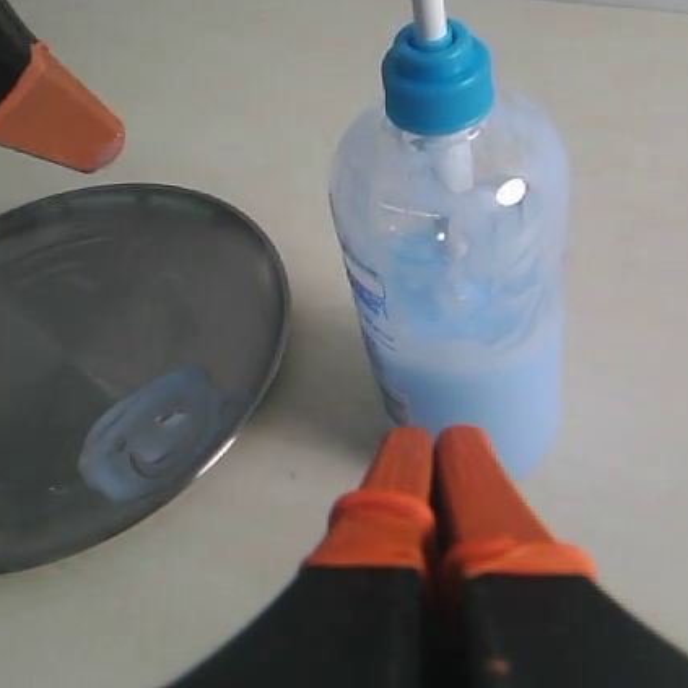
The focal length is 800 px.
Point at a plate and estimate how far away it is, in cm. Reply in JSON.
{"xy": [18, 330], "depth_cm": 48.1}
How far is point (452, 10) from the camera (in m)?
0.671
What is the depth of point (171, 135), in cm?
59.4
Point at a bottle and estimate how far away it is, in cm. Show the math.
Position in the image: (461, 282)
Edge pixels: (331, 205), (567, 155)
Size in the image = sqrt((567 - 331)^2 + (205 - 155)^2) = 241 px
Real size ≈ 8.4 cm
Depth = focal length * real size / size in the image = 800 * 8.4 / 241 = 27.9 cm
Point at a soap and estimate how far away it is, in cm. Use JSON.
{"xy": [158, 428], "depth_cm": 42.5}
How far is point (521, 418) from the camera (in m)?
0.343
